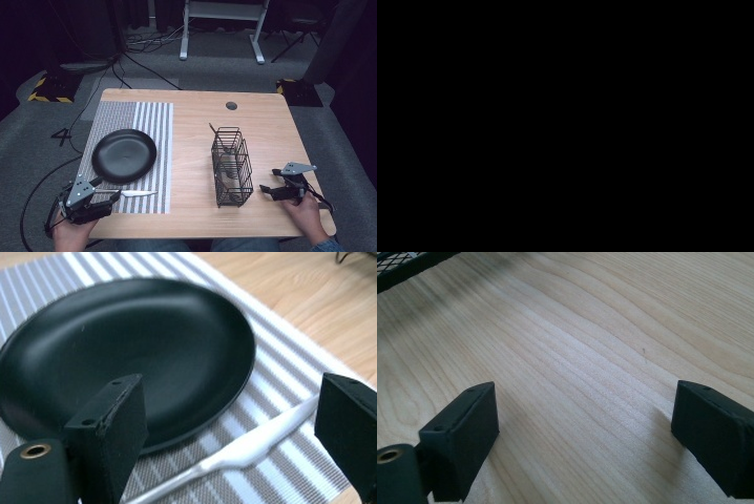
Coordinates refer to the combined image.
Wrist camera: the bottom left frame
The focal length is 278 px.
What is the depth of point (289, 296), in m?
0.320
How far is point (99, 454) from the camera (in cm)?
7.3
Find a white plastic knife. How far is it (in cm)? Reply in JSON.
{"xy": [233, 454], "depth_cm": 19.4}
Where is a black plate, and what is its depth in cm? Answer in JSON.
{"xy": [123, 351], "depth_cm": 25.9}
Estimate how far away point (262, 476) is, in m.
0.189
